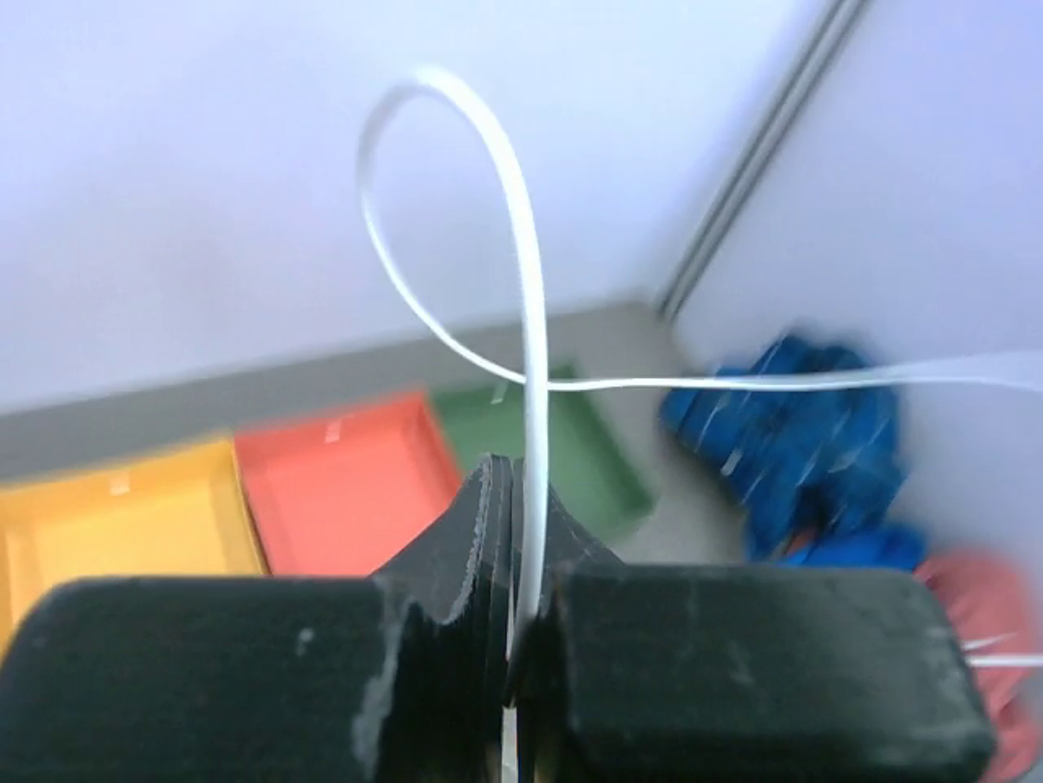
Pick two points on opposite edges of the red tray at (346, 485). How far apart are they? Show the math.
True span ≈ 19.4 cm
Opposite edges: (253, 516), (456, 468)
Span in pixels = √((456 - 253)² + (516 - 468)²) = 209 px
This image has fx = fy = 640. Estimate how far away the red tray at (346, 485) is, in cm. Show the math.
Distance from the camera = focal length × true span / span in pixels = 640 × 19.4 / 209 = 59.4 cm
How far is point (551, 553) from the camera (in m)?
0.088
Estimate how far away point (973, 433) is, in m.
0.642
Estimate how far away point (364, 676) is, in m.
0.031
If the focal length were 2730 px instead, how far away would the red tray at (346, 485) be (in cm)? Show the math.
Distance from the camera = focal length × true span / span in pixels = 2730 × 19.4 / 209 = 253.4 cm
